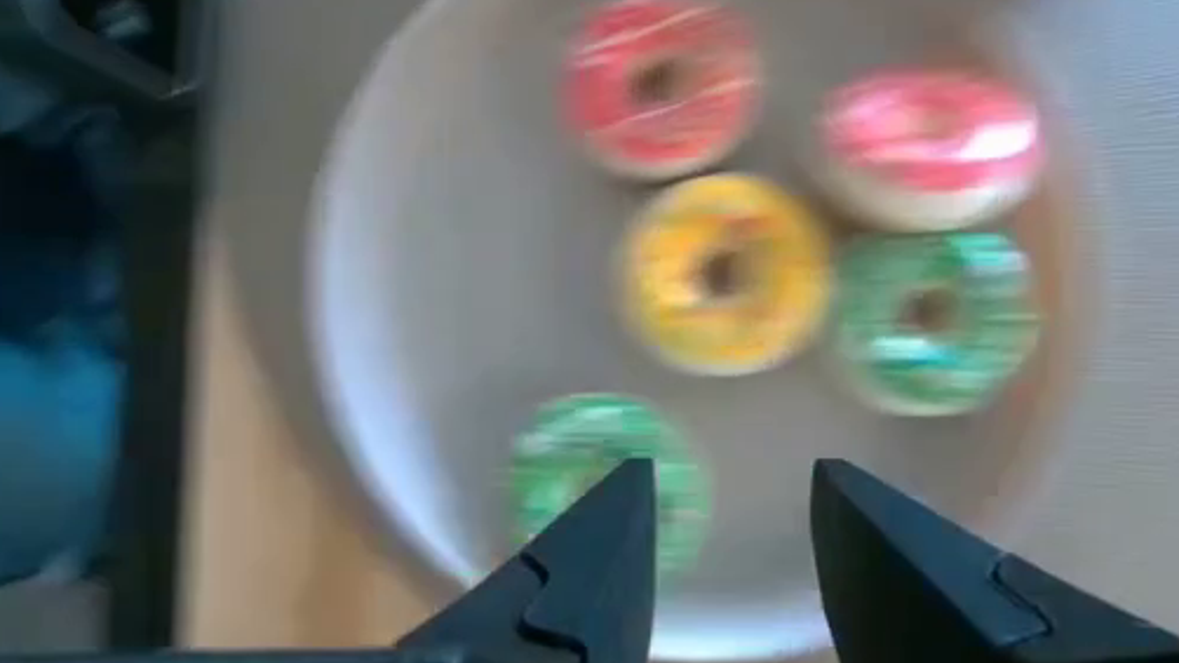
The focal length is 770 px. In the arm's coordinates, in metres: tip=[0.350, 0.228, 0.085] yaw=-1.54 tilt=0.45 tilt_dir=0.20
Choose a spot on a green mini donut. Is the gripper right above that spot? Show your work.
Green mini donut: at (933, 327)
Going straight down, the gripper lands at: (739, 459)
Error right in the image ≈ 0.049 m
Error up in the image ≈ 0.033 m
Image right, in the arm's axes = (cos(yaw), sin(yaw)) = (cos(-1.54), sin(-1.54)) = (0.031, -1.000)
Image up, in the arm's axes = (-sin(yaw), cos(yaw)) = (1.000, 0.031)
Move = error right × image right + error up × image up = 0.049 × (0.031, -1.000) + 0.033 × (1.000, 0.031) = (0.035, -0.048) m
Target = tip + move = (0.350, 0.228) + (0.035, -0.048) = (0.385, 0.180) m
Length of the move = √(0.035² + (-0.048)²) = 0.059 m
Lined up (within 0.02 m)? 0.059 ≥ 0.02, so no
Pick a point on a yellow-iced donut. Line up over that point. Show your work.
Yellow-iced donut: at (724, 264)
Going straight down, the gripper lands at: (739, 459)
Error right in the image ≈ -0.003 m
Error up in the image ≈ 0.049 m
Image right, in the arm's axes = (cos(yaw), sin(yaw)) = (cos(-1.54), sin(-1.54)) = (0.031, -1.000)
Image up, in the arm's axes = (-sin(yaw), cos(yaw)) = (1.000, 0.031)
Move = error right × image right + error up × image up = -0.003 × (0.031, -1.000) + 0.049 × (1.000, 0.031) = (0.049, 0.005) m
Target = tip + move = (0.350, 0.228) + (0.049, 0.005) = (0.399, 0.233) m
Length of the move = √(0.049² + 0.005²) = 0.049 m
Lined up to begin with (within 0.02 m)? 0.049 ≥ 0.02, so no
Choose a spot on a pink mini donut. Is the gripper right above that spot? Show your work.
Pink mini donut: at (663, 62)
Going straight down, the gripper lands at: (739, 459)
Error right in the image ≈ -0.019 m
Error up in the image ≈ 0.102 m
Image right, in the arm's axes = (cos(yaw), sin(yaw)) = (cos(-1.54), sin(-1.54)) = (0.031, -1.000)
Image up, in the arm's axes = (-sin(yaw), cos(yaw)) = (1.000, 0.031)
Move = error right × image right + error up × image up = -0.019 × (0.031, -1.000) + 0.102 × (1.000, 0.031) = (0.101, 0.022) m
Target = tip + move = (0.350, 0.228) + (0.101, 0.022) = (0.451, 0.250) m
Length of the move = √(0.101² + 0.022²) = 0.103 m
Lined up (within 0.02 m)? 0.103 ≥ 0.02, so no
